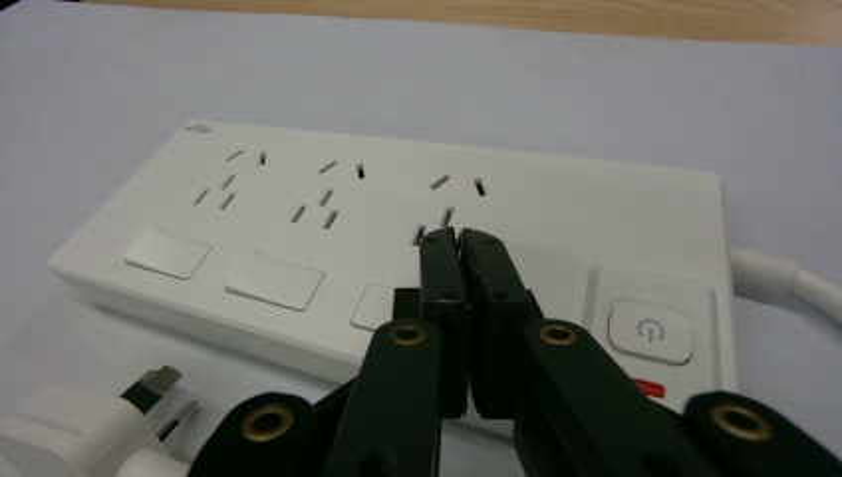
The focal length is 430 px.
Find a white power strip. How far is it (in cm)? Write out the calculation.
Location: (247, 247)
Edge pixels: (77, 232), (729, 294)
Apparent size = √((729 - 77)² + (294 - 232)²) = 655 px
Physical size ≈ 21.1 cm
Depth = focal length · physical size / apparent size = 430 · 21.1 / 655 = 13.9 cm
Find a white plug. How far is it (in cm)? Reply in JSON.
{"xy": [78, 432], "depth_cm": 9.7}
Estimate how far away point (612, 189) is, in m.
0.131
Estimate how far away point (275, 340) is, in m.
0.121
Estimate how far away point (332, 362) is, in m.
0.117
